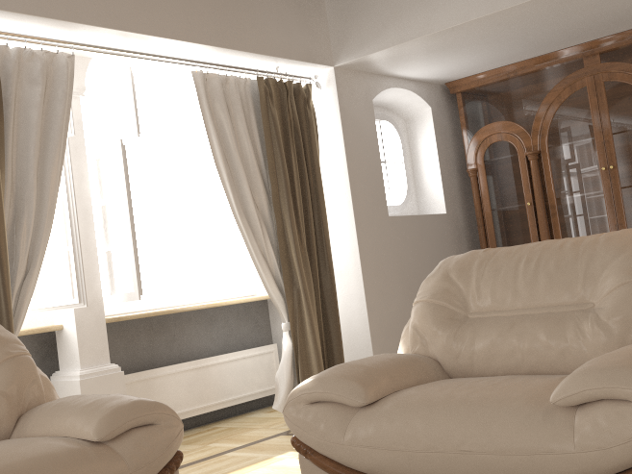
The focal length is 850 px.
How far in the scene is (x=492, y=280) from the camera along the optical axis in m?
3.09

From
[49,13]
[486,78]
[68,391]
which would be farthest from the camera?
[486,78]

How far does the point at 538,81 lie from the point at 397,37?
1483mm

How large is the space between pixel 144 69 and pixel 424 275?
2.56 meters

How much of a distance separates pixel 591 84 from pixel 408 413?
433 cm

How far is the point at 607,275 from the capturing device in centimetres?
281

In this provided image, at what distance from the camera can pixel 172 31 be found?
187 inches

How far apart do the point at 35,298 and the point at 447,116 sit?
3766 millimetres

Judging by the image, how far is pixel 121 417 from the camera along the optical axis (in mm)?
2725

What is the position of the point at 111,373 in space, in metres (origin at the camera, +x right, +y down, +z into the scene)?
(-1.14, 0.76, 4.71)

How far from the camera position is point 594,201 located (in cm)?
625

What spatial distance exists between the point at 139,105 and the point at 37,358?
1915 mm

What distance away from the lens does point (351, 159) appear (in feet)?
19.3

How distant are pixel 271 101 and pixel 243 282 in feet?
5.03

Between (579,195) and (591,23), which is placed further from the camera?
(579,195)

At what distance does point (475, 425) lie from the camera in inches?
95.7

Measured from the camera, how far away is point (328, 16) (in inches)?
232

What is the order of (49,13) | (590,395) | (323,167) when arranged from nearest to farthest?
(590,395)
(49,13)
(323,167)

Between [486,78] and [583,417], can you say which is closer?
[583,417]

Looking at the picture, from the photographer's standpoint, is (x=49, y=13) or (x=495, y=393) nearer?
(x=495, y=393)

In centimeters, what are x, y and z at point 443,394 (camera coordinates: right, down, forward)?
(39, 48, 261)

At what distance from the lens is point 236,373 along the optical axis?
5.87 metres

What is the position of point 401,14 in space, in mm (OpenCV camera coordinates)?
(552, -1435, 5508)
